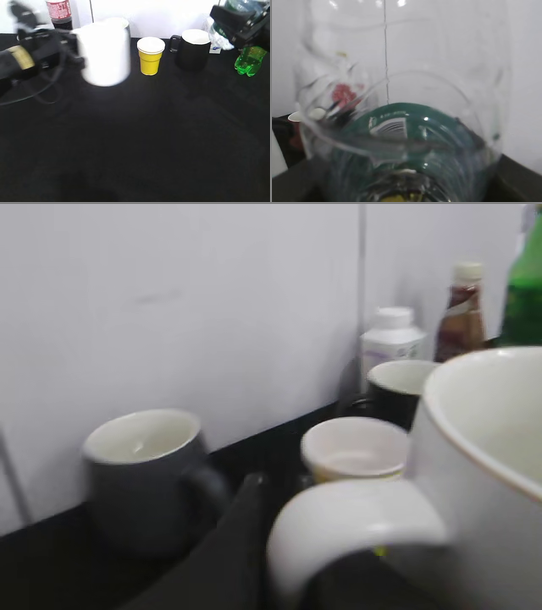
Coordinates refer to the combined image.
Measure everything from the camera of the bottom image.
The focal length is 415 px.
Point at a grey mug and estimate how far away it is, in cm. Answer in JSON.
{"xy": [144, 470], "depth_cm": 27.3}
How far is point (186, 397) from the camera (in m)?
0.404
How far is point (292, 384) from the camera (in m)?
0.487
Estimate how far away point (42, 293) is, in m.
0.308
